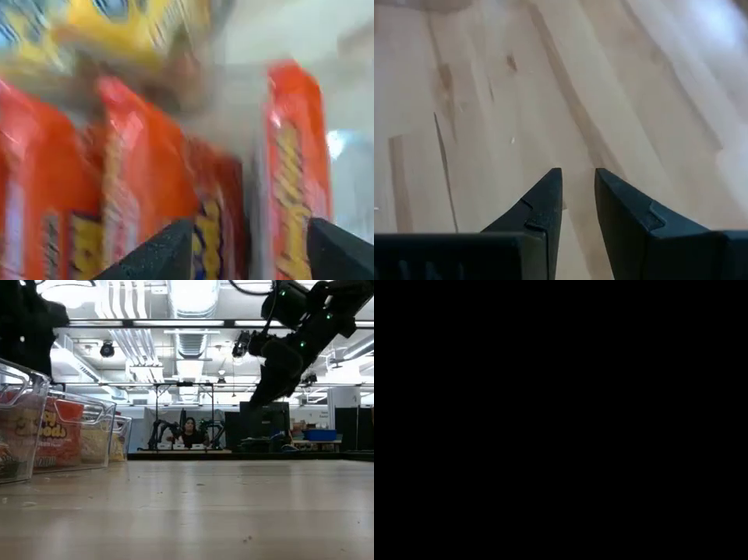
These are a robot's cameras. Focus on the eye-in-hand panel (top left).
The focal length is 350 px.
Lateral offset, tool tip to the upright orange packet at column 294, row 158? Right: 2 centimetres
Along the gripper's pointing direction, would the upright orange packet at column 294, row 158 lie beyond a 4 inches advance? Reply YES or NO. NO
